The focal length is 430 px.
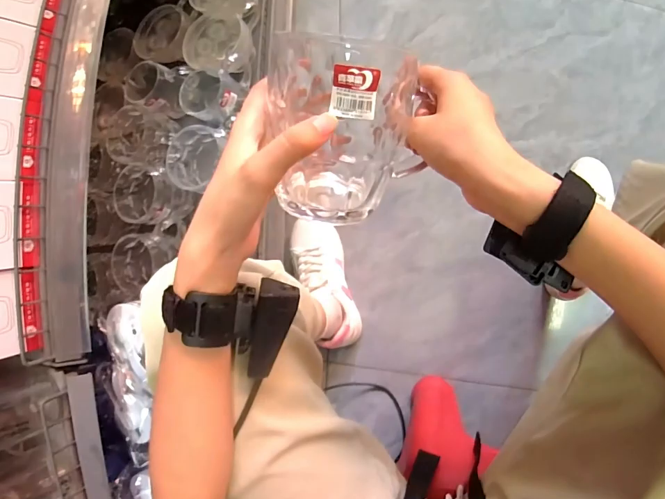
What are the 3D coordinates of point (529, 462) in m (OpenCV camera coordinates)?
(0.198, 0.196, 0.346)

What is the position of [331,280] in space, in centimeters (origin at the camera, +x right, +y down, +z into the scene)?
(-0.2, 5.4, 75.8)

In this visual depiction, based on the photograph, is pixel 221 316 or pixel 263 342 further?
pixel 263 342

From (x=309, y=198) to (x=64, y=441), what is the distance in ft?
1.214

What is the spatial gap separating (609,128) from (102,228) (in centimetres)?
99.3

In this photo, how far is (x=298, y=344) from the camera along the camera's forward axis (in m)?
0.386

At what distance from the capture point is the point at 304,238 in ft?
2.704

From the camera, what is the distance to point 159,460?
275 millimetres

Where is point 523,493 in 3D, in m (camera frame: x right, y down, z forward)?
(0.188, 0.220, 0.326)

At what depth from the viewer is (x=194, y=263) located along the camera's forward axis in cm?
25.0

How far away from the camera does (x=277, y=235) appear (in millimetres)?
731

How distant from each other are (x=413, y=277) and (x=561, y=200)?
0.609 metres

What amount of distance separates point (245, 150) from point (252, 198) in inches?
1.65

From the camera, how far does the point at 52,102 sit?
1.148 ft

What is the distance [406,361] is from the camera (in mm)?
818

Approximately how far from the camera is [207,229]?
0.799 ft

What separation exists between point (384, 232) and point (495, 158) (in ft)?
2.004

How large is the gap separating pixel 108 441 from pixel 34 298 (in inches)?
14.93

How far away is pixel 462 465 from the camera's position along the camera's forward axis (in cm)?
51.1
